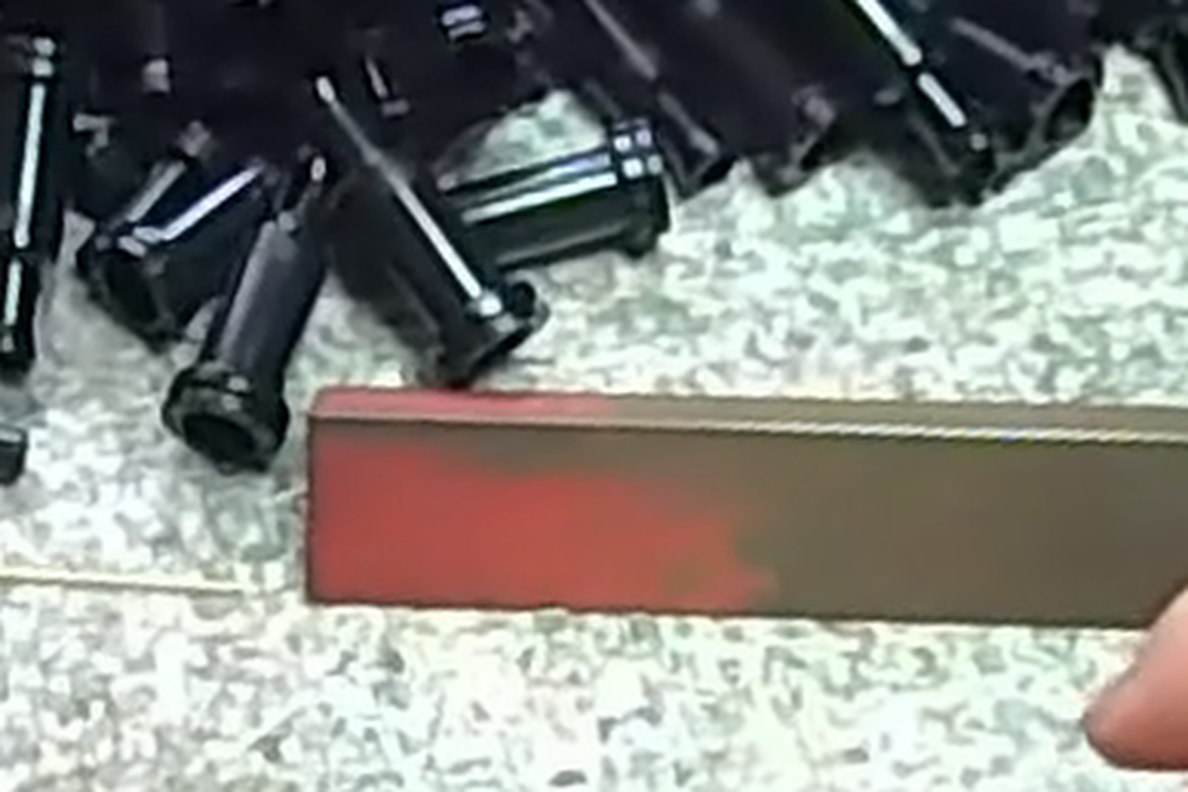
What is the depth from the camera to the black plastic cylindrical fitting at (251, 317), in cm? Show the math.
Edge pixels: (327, 168), (187, 451)
Physical size across the line of sight ≈ 6.3 cm
Size in pixels = sqrt((327 - 187)^2 + (451 - 168)^2) = 316 px
Focal length ≈ 2260 px
Depth = focal length * physical size / size in pixels = 2260 * 6.3 / 316 = 45.1 cm
